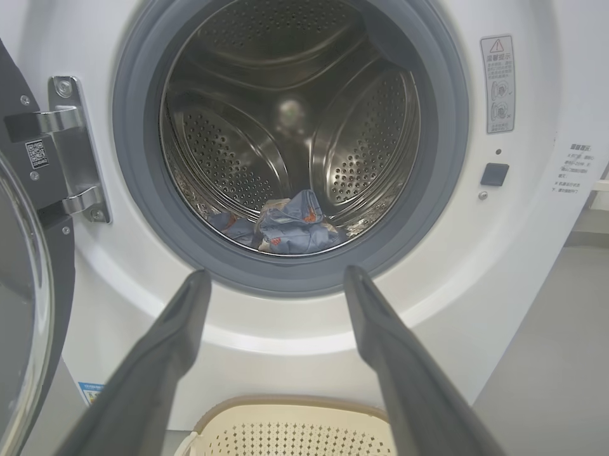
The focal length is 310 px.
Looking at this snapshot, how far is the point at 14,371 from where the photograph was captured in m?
0.181

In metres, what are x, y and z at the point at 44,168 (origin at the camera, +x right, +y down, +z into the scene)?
(-0.220, -0.051, 0.249)

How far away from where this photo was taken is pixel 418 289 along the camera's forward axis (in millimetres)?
387

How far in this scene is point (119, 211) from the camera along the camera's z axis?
330 mm

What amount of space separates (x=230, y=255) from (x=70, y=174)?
196mm

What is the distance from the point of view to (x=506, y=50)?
0.919ft

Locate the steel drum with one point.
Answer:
(286, 132)

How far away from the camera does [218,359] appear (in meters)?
0.419

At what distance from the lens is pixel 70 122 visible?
272 mm

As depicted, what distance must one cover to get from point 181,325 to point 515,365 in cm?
86.7

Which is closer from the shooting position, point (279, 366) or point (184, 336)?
point (184, 336)

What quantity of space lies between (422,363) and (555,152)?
0.328 meters

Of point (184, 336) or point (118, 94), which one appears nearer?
point (184, 336)

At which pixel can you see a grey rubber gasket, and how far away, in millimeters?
(451, 152), 315 millimeters

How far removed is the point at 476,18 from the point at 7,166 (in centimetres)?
34.4

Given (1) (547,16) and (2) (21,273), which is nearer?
(2) (21,273)

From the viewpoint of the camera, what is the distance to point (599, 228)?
1329mm

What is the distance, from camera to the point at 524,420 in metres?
0.592

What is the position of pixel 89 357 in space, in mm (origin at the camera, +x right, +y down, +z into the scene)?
(-305, 184, 411)
